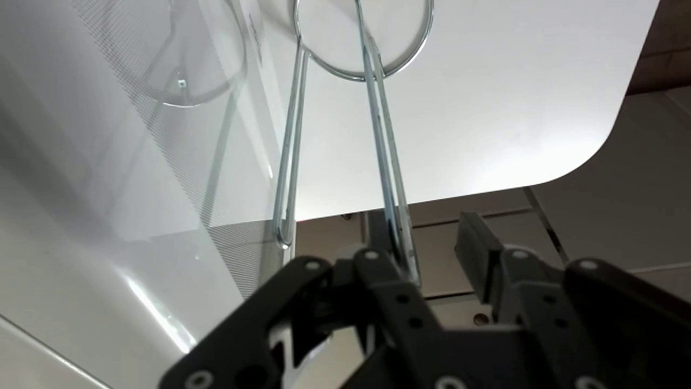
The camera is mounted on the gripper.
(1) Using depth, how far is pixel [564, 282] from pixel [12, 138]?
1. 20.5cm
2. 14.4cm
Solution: 2. 14.4cm
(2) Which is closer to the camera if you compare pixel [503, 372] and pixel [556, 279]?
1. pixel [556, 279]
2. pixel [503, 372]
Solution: 2. pixel [503, 372]
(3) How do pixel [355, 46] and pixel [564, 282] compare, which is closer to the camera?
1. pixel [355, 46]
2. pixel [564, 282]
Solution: 2. pixel [564, 282]
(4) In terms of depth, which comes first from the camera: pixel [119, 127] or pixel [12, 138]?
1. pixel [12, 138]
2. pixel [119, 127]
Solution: 1. pixel [12, 138]
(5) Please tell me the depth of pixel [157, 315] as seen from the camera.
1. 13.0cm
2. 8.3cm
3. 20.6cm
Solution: 1. 13.0cm
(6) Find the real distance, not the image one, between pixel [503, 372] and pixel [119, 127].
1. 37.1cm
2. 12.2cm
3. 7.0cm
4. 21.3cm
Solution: 2. 12.2cm
